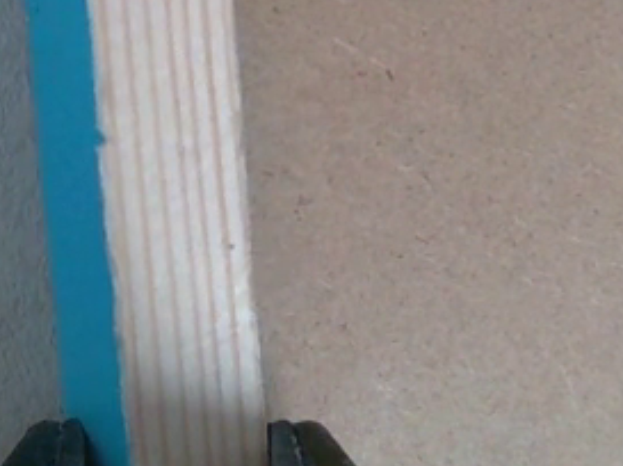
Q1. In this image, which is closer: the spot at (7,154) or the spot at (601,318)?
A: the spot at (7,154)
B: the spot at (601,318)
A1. A: the spot at (7,154)

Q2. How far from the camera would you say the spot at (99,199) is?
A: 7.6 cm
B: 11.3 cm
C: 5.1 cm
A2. A: 7.6 cm

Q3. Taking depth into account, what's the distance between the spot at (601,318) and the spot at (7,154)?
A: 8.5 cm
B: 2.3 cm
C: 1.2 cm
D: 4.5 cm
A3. A: 8.5 cm

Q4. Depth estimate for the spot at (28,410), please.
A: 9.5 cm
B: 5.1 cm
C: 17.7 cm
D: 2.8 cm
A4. A: 9.5 cm

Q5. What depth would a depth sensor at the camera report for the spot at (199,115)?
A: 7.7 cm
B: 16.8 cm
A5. A: 7.7 cm

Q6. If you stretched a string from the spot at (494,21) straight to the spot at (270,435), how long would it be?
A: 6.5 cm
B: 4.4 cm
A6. A: 6.5 cm

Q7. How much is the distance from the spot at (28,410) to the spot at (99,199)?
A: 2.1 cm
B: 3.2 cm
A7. B: 3.2 cm

